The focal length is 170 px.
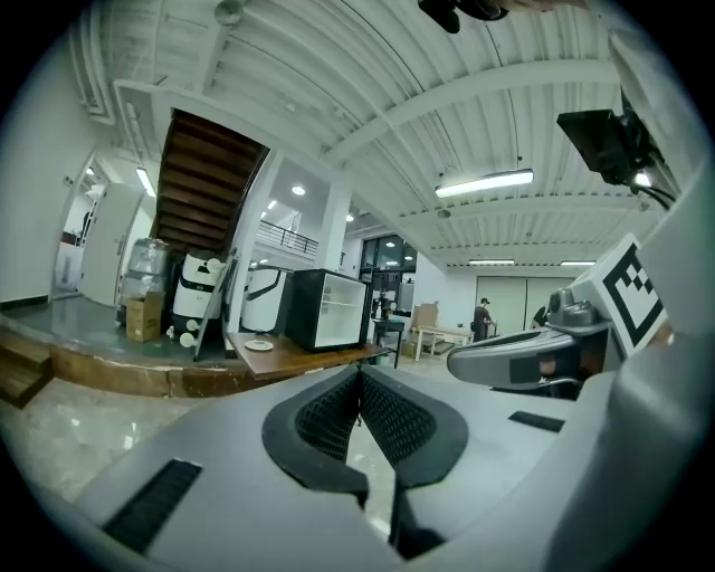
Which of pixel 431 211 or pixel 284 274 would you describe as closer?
pixel 284 274

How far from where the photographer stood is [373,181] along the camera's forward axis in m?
3.14

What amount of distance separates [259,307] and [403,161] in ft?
10.97

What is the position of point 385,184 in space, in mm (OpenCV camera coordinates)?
(526, -2092, 3200)

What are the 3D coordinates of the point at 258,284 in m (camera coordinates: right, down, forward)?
(-1.512, -0.008, 2.276)

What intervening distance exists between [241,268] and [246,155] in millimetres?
2072

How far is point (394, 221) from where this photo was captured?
409.9 centimetres

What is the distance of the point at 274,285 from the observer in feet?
7.75

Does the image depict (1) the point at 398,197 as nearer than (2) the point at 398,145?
No

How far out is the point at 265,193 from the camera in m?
2.03

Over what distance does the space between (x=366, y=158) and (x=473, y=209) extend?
2.61 meters

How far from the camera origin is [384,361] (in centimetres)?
359.0

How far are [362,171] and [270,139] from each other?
172.0cm

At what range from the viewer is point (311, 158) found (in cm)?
227.1

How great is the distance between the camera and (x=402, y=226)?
4423 mm

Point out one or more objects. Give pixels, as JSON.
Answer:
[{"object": "plate", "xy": [258, 345]}]

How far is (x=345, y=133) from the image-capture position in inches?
82.91
